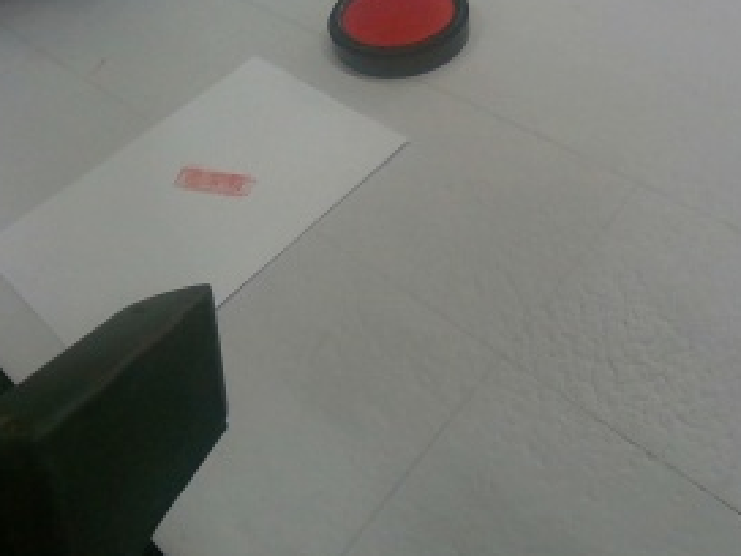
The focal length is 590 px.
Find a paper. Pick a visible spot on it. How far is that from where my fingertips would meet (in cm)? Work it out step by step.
Where the fingertips would meet: at (506, 303), depth ≈ 11.2 cm
Paper: at (178, 219), depth ≈ 24.0 cm
Forward = object depth − fingertip depth = 24.0 − 11.2 = 12.8 cm
Right of the fingertips ≈ -12.3 cm
Down from the fingertips ≈ -2.7 cm
Distance = √(forward² + right² + down²) = √(12.8² + (-12.3)² + (-2.7)²) = 18.0 cm
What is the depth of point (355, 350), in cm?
20.2
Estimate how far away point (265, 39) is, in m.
0.304
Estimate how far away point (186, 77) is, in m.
0.292
